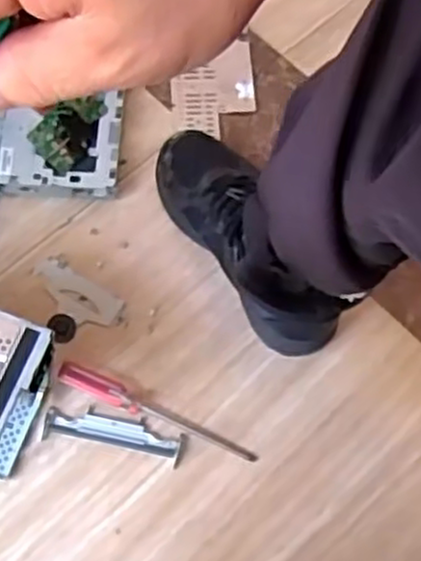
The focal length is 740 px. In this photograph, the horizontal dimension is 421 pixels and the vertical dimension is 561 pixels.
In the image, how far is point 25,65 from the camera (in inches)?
8.74

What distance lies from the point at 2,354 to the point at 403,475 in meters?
0.400

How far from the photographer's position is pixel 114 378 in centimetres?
72.7

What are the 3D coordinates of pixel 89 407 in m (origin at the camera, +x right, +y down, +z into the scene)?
(-0.119, 0.123, 0.716)

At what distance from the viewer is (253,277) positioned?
0.629 meters

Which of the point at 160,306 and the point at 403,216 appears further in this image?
the point at 160,306

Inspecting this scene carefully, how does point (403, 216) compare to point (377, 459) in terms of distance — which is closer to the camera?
point (403, 216)

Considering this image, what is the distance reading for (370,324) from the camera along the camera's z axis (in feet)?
2.548

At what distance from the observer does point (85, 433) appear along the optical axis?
0.703 meters

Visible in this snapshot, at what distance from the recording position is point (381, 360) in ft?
2.548

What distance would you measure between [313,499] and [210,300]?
0.215 metres

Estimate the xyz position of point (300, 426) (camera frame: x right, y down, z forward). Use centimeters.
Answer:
(8.4, 14.0, 73.0)

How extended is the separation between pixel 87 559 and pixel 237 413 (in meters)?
0.194

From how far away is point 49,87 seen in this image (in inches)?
8.85

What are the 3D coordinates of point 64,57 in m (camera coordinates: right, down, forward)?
(-0.043, -0.066, 0.215)

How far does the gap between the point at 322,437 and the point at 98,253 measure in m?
0.290

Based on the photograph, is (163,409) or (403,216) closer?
(403,216)

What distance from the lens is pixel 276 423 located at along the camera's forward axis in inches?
28.61

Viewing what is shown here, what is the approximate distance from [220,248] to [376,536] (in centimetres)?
29.6

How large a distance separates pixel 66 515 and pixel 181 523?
10.6cm

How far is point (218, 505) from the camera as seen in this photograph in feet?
2.282
